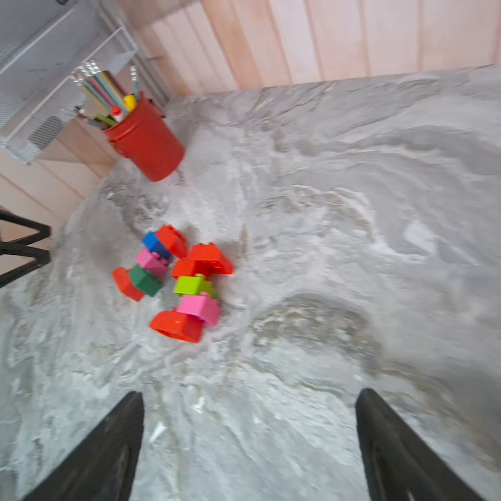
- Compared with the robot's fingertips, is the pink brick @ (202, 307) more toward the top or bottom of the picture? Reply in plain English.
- The pink brick @ (202, 307) is nearer the top of the picture than the robot's fingertips.
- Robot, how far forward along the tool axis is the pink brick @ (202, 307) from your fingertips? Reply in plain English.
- Roughly 172 mm ahead of the tips.
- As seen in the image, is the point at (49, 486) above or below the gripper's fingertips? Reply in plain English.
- In the image, the point at (49, 486) is below the gripper's fingertips.
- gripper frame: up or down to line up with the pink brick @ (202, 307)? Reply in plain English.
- It's down.
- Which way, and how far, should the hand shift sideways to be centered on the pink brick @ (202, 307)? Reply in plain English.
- About 54 mm to the left, I think.
